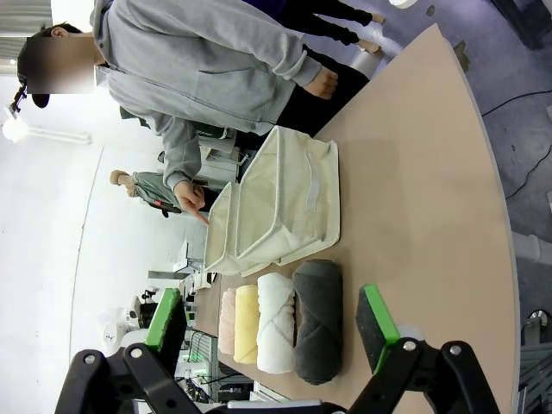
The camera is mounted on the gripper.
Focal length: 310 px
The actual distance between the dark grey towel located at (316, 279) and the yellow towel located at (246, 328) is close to 36.8 centimeters.
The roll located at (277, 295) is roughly 7.5 centimeters across.
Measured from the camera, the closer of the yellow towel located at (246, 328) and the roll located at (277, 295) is the roll.
